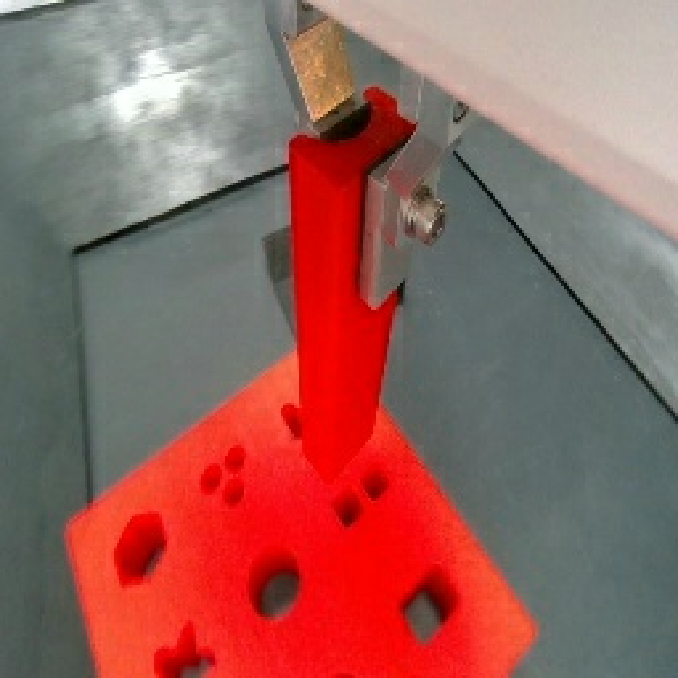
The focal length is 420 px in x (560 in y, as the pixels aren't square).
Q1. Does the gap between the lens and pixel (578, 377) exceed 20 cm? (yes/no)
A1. Yes.

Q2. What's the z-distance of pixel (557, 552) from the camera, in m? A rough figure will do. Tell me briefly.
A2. The camera is separated from pixel (557, 552) by 0.33 m.

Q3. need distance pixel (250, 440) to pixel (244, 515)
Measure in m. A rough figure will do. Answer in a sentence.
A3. A string stretched from pixel (250, 440) to pixel (244, 515) would measure 0.04 m.

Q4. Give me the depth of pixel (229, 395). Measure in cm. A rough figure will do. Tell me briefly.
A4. Pixel (229, 395) has a depth from the camera of 40 cm.

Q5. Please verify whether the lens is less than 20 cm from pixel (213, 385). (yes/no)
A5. No.

